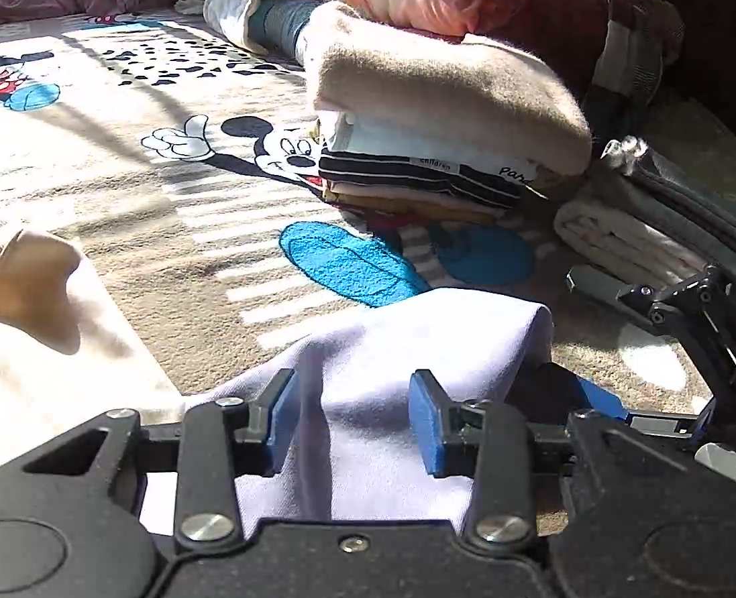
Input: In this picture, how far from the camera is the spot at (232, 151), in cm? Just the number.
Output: 45.6
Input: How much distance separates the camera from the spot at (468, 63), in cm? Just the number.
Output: 35.2
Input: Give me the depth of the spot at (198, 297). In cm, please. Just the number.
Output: 29.3
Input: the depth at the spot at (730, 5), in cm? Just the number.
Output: 60.1
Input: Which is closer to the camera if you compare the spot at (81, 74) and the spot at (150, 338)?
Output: spot at (150, 338)
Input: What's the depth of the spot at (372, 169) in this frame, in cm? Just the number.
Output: 40.2
